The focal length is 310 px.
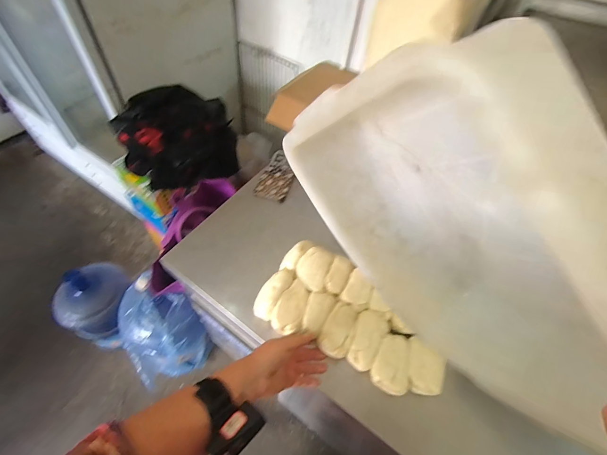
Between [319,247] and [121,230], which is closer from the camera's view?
[319,247]

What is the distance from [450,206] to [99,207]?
189.2 centimetres

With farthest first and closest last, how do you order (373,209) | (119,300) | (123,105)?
(119,300) > (123,105) > (373,209)

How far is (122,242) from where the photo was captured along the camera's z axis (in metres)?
1.631

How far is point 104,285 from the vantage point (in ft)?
3.450

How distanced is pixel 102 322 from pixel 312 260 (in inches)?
35.57

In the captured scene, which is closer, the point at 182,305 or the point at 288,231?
the point at 288,231

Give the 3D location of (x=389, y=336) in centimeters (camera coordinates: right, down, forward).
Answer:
(14.7, 18.8, 55.2)

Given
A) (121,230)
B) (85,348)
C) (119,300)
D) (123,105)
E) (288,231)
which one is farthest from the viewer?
(121,230)

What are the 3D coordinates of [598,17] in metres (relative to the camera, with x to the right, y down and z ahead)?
(0.422, -0.303, 0.450)

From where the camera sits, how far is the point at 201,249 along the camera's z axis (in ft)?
2.183

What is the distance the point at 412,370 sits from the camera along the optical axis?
20.80 inches

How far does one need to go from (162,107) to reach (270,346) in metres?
0.834

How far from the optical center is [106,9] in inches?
29.08

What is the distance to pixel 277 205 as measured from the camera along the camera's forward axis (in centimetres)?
75.5

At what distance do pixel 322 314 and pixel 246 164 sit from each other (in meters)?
0.752

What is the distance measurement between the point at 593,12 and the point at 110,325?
145.2 cm

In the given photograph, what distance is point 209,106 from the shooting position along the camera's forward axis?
1.003 meters

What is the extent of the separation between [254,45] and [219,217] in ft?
2.615

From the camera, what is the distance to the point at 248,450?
116.2 cm

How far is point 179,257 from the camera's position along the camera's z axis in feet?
2.114

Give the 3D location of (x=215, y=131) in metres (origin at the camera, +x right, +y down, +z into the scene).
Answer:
(-0.285, -0.309, 0.955)

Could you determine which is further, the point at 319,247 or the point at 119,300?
the point at 119,300
